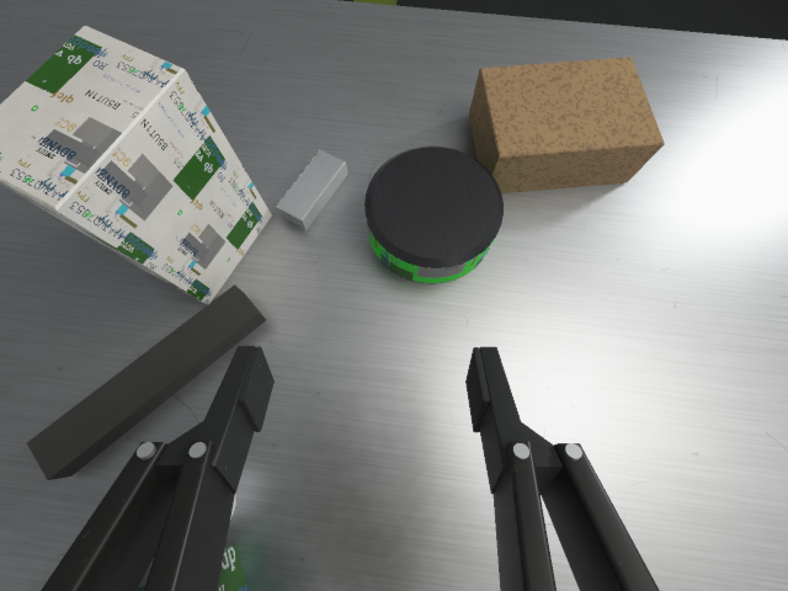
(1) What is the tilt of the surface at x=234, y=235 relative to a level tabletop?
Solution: Approximately 90°.
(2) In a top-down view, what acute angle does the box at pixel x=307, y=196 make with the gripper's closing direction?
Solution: Approximately 60°.
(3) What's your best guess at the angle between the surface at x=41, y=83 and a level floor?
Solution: Approximately 0°.
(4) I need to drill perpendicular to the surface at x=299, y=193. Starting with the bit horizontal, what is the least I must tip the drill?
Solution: Approximately 90°.
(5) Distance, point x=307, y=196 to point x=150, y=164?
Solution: Approximately 10.4 cm.
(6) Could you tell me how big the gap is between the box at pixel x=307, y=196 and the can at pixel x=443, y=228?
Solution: Approximately 2.9 cm.
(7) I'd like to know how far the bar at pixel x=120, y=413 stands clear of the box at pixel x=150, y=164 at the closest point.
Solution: Approximately 0.8 cm.
